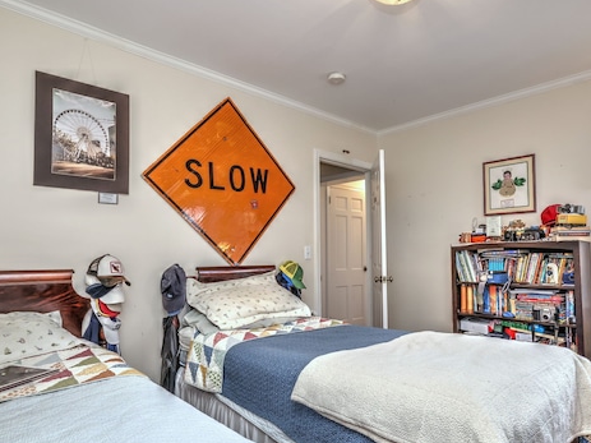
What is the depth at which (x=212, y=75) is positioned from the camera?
10.1 ft

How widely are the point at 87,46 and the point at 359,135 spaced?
103 inches

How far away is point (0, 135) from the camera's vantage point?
2.21 metres

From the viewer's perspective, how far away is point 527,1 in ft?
6.91

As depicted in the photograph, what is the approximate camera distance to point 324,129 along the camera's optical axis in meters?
3.89

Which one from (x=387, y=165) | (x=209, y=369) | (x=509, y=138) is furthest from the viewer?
(x=387, y=165)

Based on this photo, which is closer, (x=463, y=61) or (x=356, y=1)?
(x=356, y=1)

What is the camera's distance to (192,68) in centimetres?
298

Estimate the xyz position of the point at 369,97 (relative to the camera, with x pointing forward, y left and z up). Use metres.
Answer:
(3.48, -0.68, 1.12)

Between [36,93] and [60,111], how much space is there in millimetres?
136

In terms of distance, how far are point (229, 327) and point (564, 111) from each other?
3.14 m

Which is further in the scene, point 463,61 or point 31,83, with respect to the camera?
point 463,61

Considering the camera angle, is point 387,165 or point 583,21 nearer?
point 583,21

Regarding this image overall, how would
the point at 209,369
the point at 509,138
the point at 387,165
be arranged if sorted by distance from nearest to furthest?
the point at 209,369 < the point at 509,138 < the point at 387,165

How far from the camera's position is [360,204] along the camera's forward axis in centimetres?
495

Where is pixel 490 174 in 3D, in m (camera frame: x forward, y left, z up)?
(3.44, -1.82, 0.44)

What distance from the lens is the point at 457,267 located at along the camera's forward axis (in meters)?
3.32

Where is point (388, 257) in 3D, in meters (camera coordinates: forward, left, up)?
(4.22, -1.06, -0.41)

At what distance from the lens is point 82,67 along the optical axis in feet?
8.23

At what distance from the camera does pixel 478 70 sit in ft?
9.56

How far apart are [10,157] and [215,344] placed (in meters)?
1.50

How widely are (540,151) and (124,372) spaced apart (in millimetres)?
3432

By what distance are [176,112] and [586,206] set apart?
3233 millimetres
